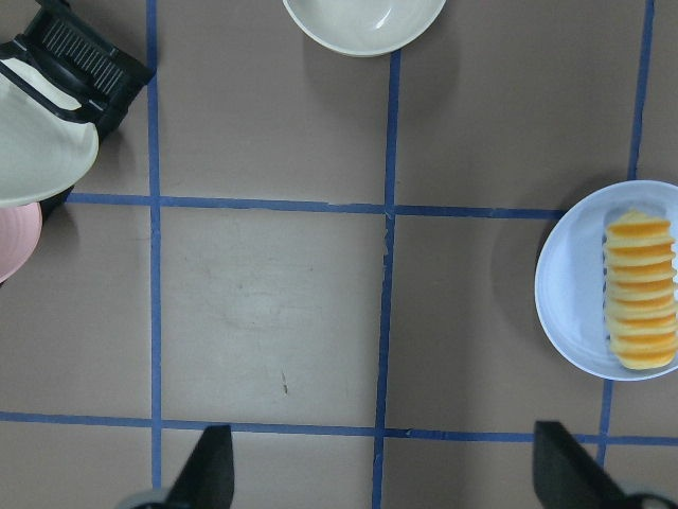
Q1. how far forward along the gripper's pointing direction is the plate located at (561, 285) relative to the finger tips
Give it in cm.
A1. 34.9 centimetres from the fingertips.

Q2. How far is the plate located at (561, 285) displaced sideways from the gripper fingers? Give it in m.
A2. Best guess: 0.212 metres to the right.

